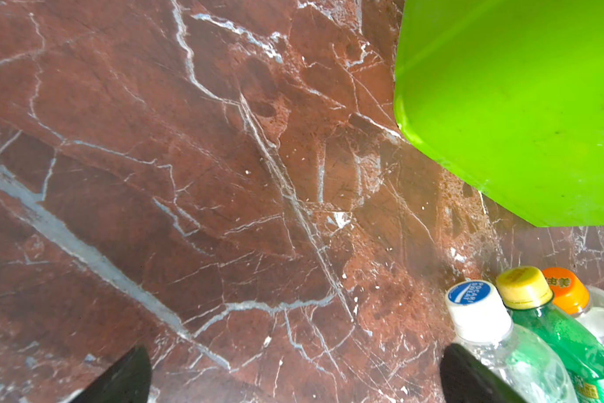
(1) Would the gripper have to move left or right to meet the white-capped bottle at pixel (504, 345)?
Solution: right
(2) Looking at this photo, what's the depth of the green bottle at pixel (594, 367), in inches? Leave out the unit.
Solution: 7.5
(3) how much do we shift the wrist sideways to center the fingers on the green bottle at pixel (594, 367)
In inches, please. Leave out the unit. Positive means left.
Solution: -7.6
